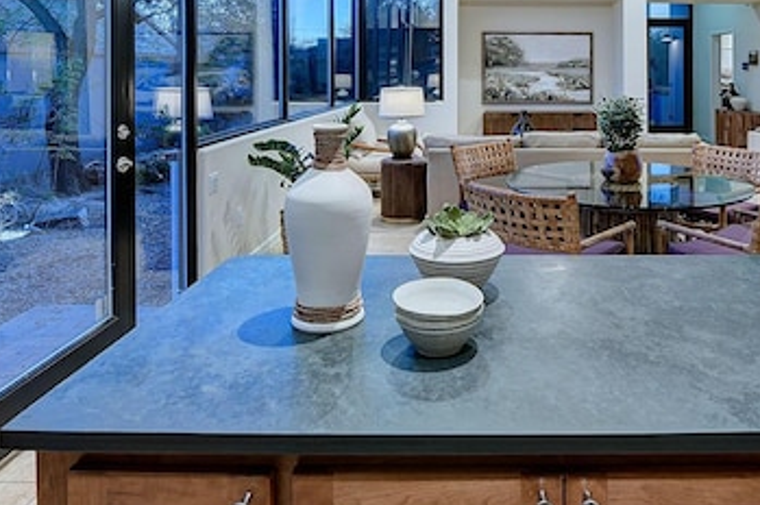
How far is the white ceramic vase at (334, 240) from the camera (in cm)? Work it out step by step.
Edge pixels: (328, 122), (328, 334)
Physical size: about 39.9 cm
Apparent size = 334 - 122 = 212 px
Focal length: about 740 px
Distance = focal length * physical size / apparent size = 740 * 39.9 / 212 = 139.3 cm
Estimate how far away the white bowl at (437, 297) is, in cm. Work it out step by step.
Edge pixels: (392, 299), (484, 299)
Physical size: about 16.7 cm
Apparent size = 484 - 392 = 92 px
Distance = focal length * physical size / apparent size = 740 * 16.7 / 92 = 134.3 cm
